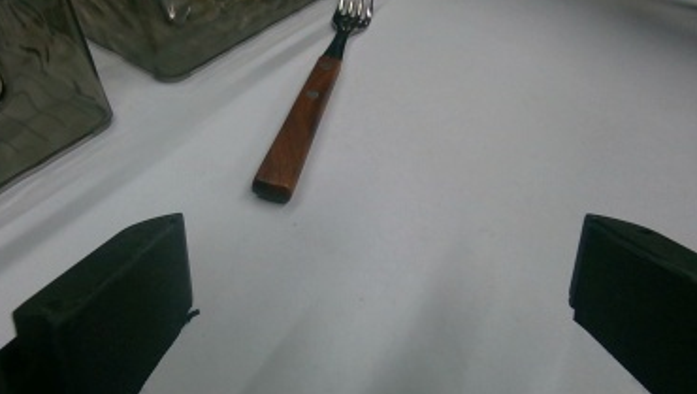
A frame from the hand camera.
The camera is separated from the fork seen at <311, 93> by 20.3 cm.
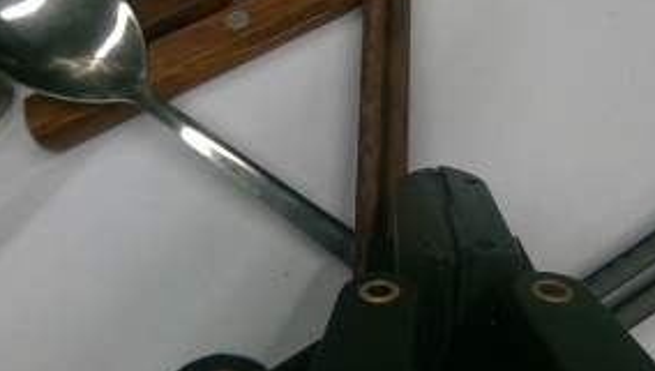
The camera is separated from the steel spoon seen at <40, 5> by 13.0 cm.
